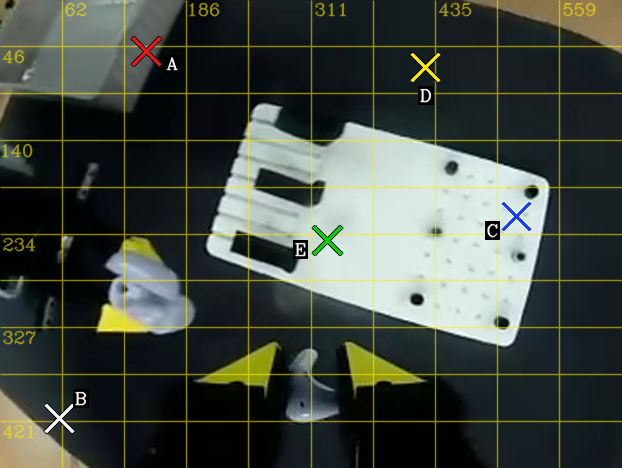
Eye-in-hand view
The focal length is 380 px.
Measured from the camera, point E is 33.7 centimeters away.
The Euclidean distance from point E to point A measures 31.3 centimeters.
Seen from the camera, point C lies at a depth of 30.6 centimeters.
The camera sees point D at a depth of 34.5 centimeters.
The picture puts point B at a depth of 38.0 centimeters.
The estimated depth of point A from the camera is 38.9 centimeters.
